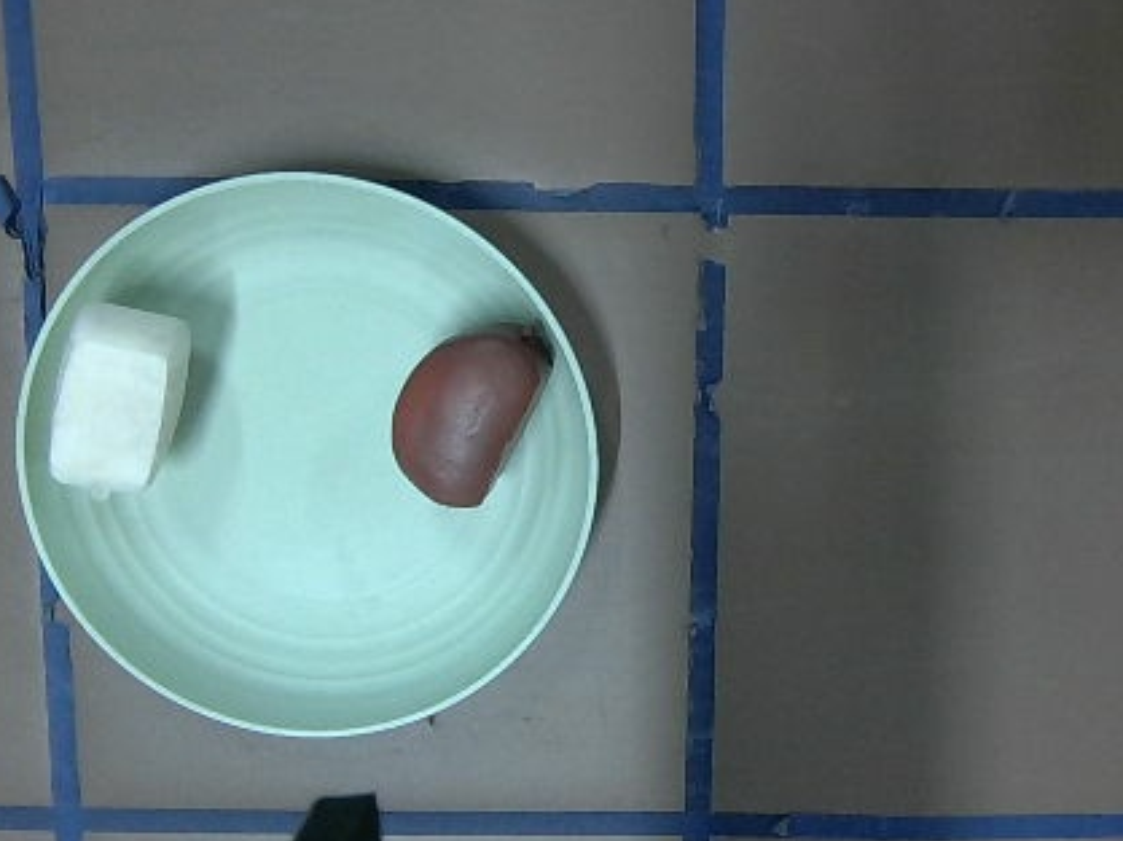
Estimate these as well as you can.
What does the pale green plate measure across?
Approximately 19.6 centimeters.

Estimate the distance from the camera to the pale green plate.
Approximately 45.7 centimeters.

